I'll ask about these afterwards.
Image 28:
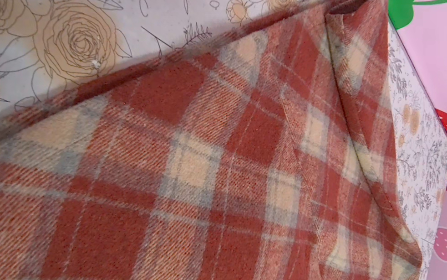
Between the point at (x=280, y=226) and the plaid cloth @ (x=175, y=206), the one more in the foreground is the plaid cloth @ (x=175, y=206).
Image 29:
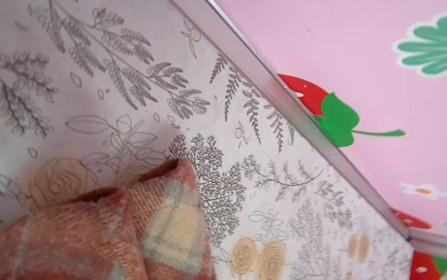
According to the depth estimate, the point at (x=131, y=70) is 16.7 centimetres from the camera.
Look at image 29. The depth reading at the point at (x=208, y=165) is 21.0 centimetres.
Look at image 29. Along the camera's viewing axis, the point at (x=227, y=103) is 22.0 centimetres out.
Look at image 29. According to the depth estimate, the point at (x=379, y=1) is 18.3 centimetres from the camera.
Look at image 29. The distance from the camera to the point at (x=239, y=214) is 23.5 centimetres.
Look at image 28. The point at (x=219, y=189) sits 22.9 centimetres from the camera.
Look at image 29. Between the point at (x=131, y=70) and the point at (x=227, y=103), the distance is 7.6 centimetres.
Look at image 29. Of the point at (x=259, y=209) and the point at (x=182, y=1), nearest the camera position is the point at (x=182, y=1).
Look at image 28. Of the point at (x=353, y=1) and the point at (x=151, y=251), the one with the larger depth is the point at (x=353, y=1).
